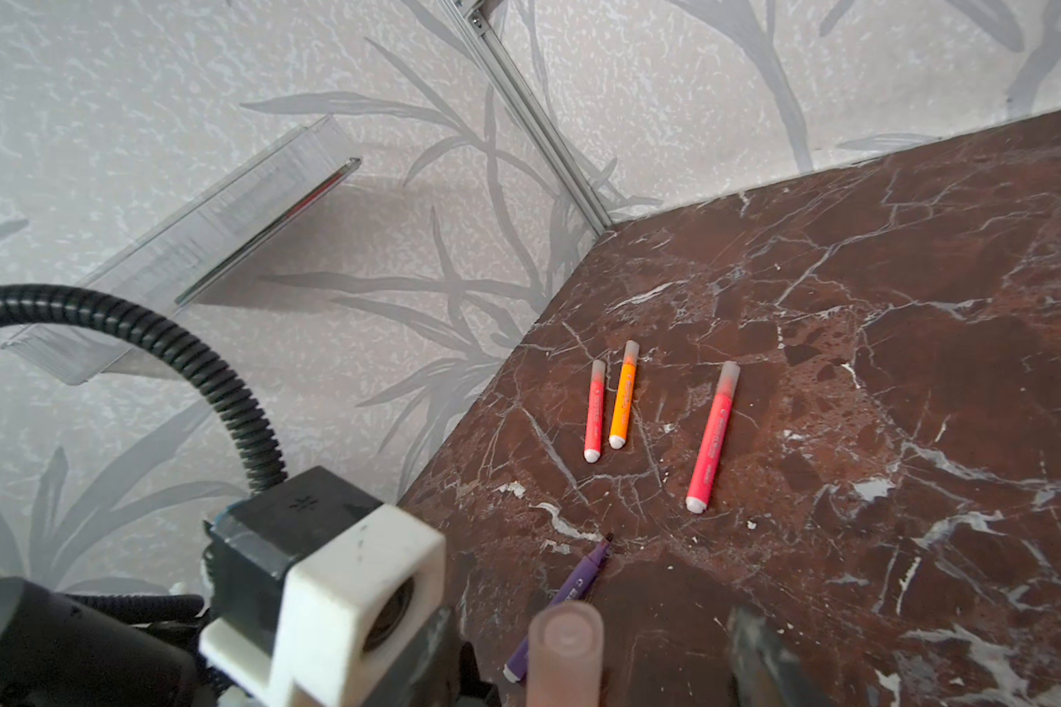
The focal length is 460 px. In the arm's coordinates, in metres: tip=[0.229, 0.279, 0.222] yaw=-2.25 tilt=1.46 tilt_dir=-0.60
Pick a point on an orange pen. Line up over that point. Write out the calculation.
Orange pen: pixel (633, 349)
Where the gripper would land: (602, 643)
Gap right in the image ≈ -0.061 m (measured parallel to the ground, though from here the point appears right of the landing spot)
Gap up in the image ≈ 0.389 m
Image right, in the arm's axes = (cos(yaw), sin(yaw)) = (cos(-2.25), sin(-2.25)) = (-0.628, -0.778)
Image up, in the arm's axes = (-sin(yaw), cos(yaw)) = (0.778, -0.628)
Move = gap right · image right + gap up · image up = -0.061 · (-0.628, -0.778) + 0.389 · (0.778, -0.628) = (0.341, -0.197) m
Goal = tip + move = (0.229, 0.279) + (0.341, -0.197) = (0.570, 0.082) m
Length of the move = √(0.341² + (-0.197)²) = 0.394 m
Already lined up (within 0.02 m)? 0.394 ≥ 0.02, so no
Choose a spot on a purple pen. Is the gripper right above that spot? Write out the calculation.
Purple pen: pixel (579, 582)
Where the gripper would land: (602, 643)
Gap right in the image ≈ -0.140 m
Gap up in the image ≈ 0.156 m
Image right, in the arm's axes = (cos(yaw), sin(yaw)) = (cos(-2.25), sin(-2.25)) = (-0.628, -0.778)
Image up, in the arm's axes = (-sin(yaw), cos(yaw)) = (0.778, -0.628)
Move = gap right · image right + gap up · image up = -0.140 · (-0.628, -0.778) + 0.156 · (0.778, -0.628) = (0.209, 0.011) m
Goal = tip + move = (0.229, 0.279) + (0.209, 0.011) = (0.438, 0.290) m
Length of the move = √(0.209² + 0.011²) = 0.209 m
Lined up (within 0.02 m)? 0.209 ≥ 0.02, so no
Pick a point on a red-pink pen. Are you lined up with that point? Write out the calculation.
Red-pink pen: pixel (711, 448)
Where the gripper would land: (602, 643)
Gap right in the image ≈ -0.011 m (measured parallel to the ground, though from here the point appears right of the landing spot)
Gap up in the image ≈ 0.214 m
Image right, in the arm's axes = (cos(yaw), sin(yaw)) = (cos(-2.25), sin(-2.25)) = (-0.628, -0.778)
Image up, in the arm's axes = (-sin(yaw), cos(yaw)) = (0.778, -0.628)
Move = gap right · image right + gap up · image up = -0.011 · (-0.628, -0.778) + 0.214 · (0.778, -0.628) = (0.173, -0.126) m
Goal = tip + move = (0.229, 0.279) + (0.173, -0.126) = (0.402, 0.153) m
Length of the move = √(0.173² + (-0.126)²) = 0.214 m
Lined up (within 0.02 m)? 0.214 ≥ 0.02, so no
